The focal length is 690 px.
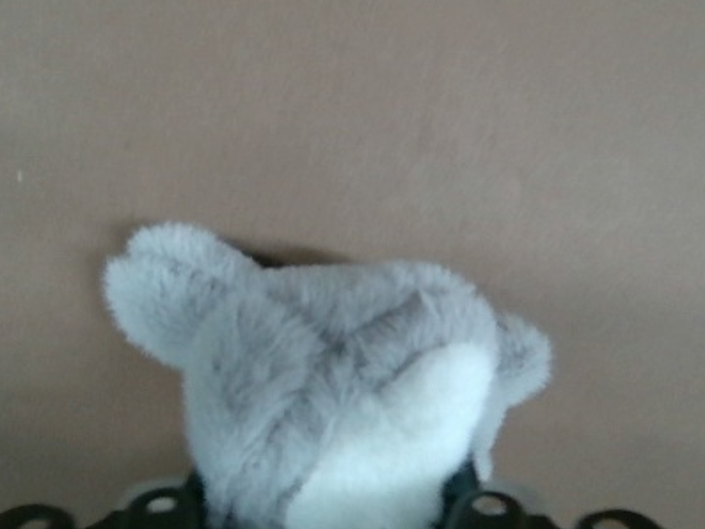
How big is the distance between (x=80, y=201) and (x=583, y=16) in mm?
147

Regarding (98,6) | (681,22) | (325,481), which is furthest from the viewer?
(681,22)

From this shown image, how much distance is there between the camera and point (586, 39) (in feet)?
0.638

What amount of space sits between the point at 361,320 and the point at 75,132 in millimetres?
84

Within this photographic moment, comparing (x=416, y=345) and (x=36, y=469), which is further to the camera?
(x=36, y=469)

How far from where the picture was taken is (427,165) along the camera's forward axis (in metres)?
0.188

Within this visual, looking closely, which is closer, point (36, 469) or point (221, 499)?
point (221, 499)

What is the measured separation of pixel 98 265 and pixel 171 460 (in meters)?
0.054

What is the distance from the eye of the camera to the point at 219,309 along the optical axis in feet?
0.494

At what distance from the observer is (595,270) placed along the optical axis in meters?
0.205

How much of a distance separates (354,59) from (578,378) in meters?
0.116

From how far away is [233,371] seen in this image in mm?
137

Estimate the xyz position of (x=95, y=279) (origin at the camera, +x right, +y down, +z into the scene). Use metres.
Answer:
(-0.063, 0.003, 0.172)

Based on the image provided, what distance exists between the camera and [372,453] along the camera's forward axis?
13.1 cm

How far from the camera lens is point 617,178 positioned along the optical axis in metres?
0.203

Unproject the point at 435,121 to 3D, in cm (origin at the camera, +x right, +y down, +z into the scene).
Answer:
(2.3, -4.0, 18.7)

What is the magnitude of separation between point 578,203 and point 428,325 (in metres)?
0.084

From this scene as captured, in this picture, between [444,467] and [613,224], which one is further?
[613,224]

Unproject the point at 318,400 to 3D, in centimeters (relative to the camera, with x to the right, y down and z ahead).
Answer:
(-0.6, 2.5, 13.3)

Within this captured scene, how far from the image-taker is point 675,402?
0.720 feet

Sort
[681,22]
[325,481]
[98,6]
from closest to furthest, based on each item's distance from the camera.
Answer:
[325,481]
[98,6]
[681,22]

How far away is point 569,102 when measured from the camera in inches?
7.71
